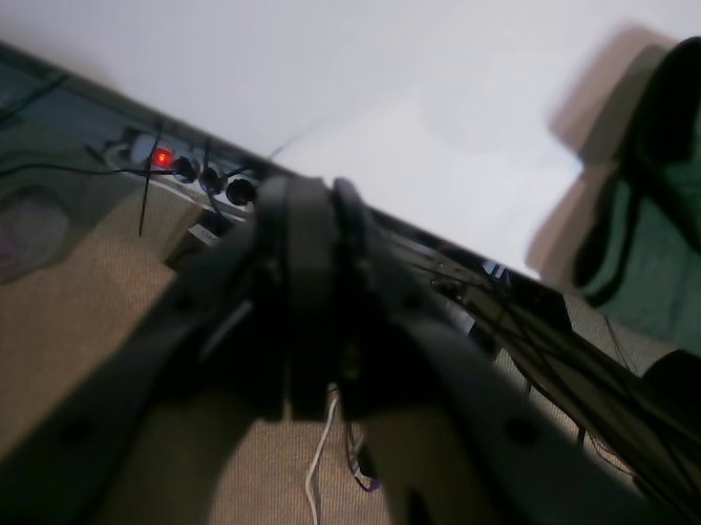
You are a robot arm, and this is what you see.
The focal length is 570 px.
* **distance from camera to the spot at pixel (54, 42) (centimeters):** 13.5
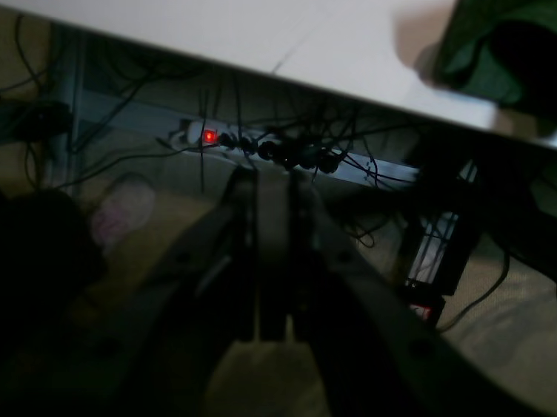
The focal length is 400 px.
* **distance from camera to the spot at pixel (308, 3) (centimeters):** 12.8
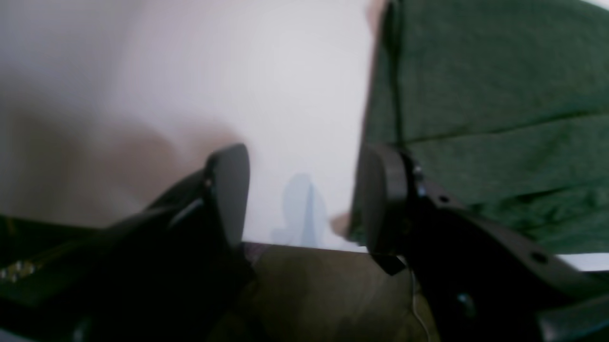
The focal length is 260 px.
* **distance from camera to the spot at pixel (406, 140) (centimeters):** 18.5
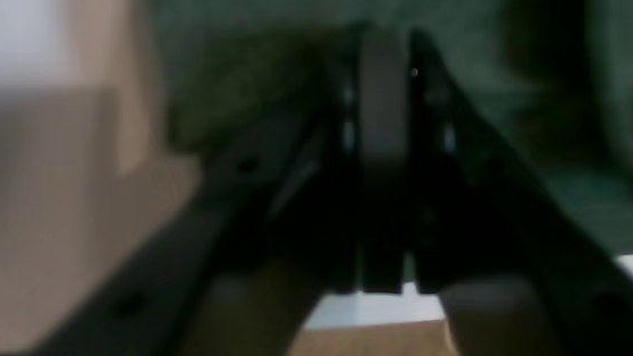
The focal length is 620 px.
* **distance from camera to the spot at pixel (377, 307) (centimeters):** 12.5
